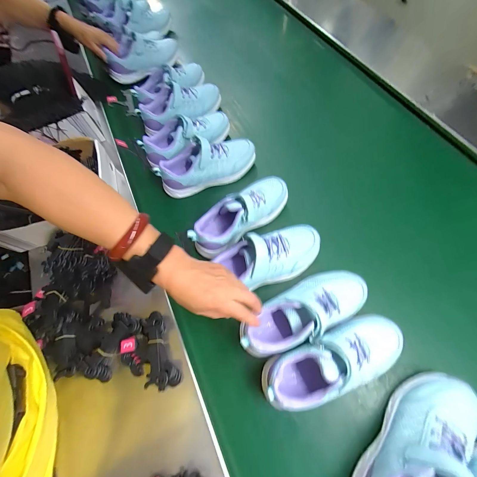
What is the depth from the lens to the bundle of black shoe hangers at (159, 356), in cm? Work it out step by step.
Opposite edges: (158, 311), (162, 391)
True size parallel to the image plane ≈ 13.2 cm
Size in the image = √((162 − 158)² + (391 − 311)²) = 80 px
Focal length ≈ 230 px
Depth = focal length × true size / size in the image = 230 × 13.2 / 80 = 38.0 cm
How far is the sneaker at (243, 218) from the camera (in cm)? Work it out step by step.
Opposite edges: (194, 244), (287, 185)
True size parallel to the image plane ≈ 23.2 cm
Size in the image = √((287 − 194)² + (244 − 185)²) = 110 px
Depth = focal length × true size / size in the image = 230 × 23.2 / 110 = 48.5 cm
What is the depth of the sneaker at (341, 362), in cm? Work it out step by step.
Opposite edges: (265, 397), (401, 331)
True size parallel to the image plane ≈ 23.4 cm
Size in the image = √((401 − 265)² + (397 − 331)²) = 151 px
Depth = focal length × true size / size in the image = 230 × 23.4 / 151 = 35.6 cm
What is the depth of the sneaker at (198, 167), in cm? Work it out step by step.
Opposite edges: (155, 174), (253, 143)
True size parallel to the image plane ≈ 24.5 cm
Size in the image = √((253 − 155)² + (174 − 143)²) = 103 px
Depth = focal length × true size / size in the image = 230 × 24.5 / 103 = 54.7 cm
